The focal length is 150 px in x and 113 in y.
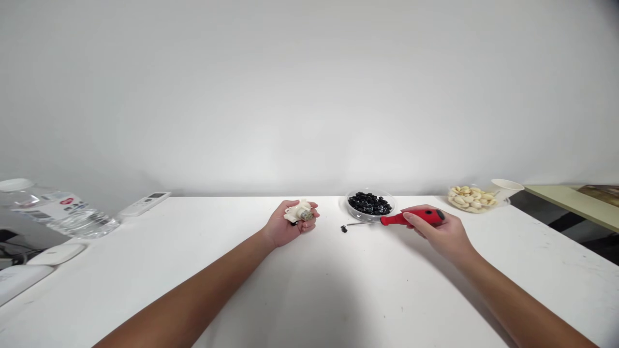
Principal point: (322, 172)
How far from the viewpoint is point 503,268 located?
357 mm

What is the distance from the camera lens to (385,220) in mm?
331

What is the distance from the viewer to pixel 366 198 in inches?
17.60

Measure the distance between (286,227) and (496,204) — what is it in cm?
58.5

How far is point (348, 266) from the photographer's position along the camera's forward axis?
0.304 m

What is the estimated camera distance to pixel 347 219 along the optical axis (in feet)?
1.380

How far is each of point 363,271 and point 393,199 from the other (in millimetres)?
234

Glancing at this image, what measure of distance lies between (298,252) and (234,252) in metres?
0.126

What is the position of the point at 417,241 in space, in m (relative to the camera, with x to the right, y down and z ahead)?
(0.224, 0.216, 0.359)

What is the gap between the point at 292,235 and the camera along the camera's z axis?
0.356 metres

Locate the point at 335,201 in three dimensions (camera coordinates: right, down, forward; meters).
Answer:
(0.042, 0.125, 0.495)

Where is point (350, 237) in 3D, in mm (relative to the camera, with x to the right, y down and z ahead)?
(69, 209, 367)

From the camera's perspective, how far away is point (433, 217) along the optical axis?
27.5cm

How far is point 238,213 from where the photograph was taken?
0.465 metres

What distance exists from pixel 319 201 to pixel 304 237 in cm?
15.8

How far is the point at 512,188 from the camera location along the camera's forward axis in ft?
1.456
